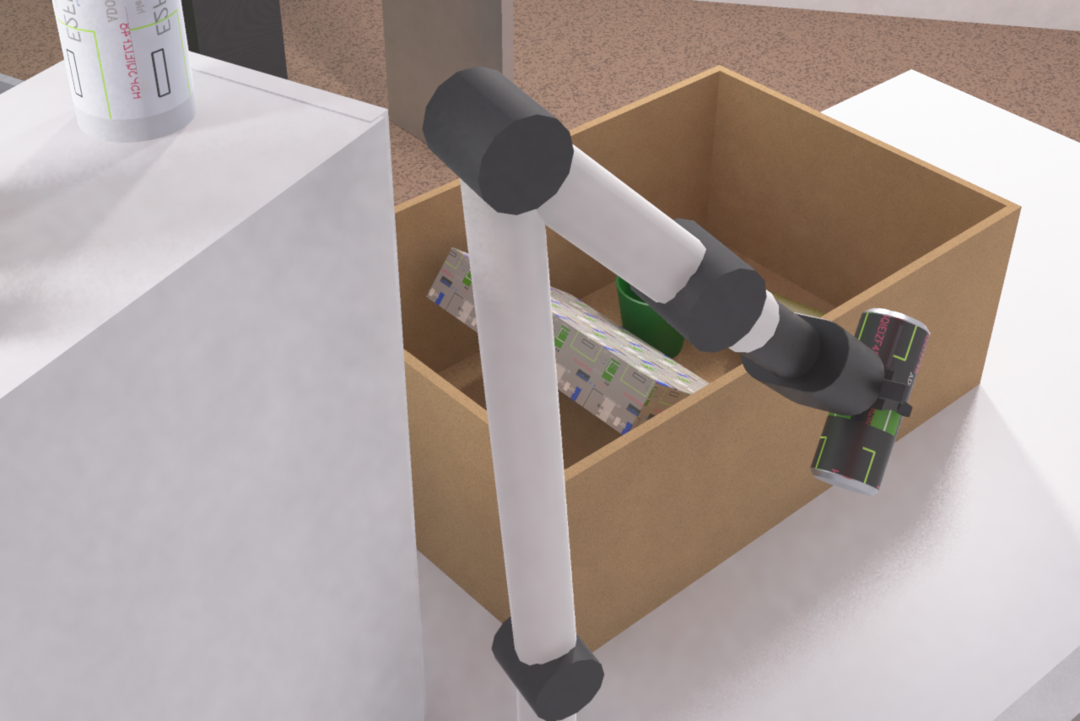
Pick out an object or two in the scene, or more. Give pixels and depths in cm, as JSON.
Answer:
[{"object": "can", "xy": [871, 430], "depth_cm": 109.9}]

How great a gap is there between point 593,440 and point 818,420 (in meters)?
0.243

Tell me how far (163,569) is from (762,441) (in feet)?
2.078

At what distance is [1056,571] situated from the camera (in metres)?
1.363

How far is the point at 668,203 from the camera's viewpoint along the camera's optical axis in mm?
1725

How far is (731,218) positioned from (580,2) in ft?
9.341

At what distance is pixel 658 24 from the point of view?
14.231 feet

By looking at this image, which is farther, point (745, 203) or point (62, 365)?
point (745, 203)

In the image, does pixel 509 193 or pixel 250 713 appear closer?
pixel 509 193

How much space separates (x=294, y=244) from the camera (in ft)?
2.765

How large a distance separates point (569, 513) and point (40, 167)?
1.627 ft

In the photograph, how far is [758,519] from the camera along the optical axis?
1.380 metres

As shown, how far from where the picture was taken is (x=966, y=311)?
58.04 inches

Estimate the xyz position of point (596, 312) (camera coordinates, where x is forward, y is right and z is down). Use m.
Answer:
(1.588, 0.061, -0.051)

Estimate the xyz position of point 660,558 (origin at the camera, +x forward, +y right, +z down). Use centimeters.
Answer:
(128.8, 10.4, 17.1)

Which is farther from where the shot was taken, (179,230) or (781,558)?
(781,558)

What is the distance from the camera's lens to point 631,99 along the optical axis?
3.971 metres

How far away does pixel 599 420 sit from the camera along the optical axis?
5.005ft
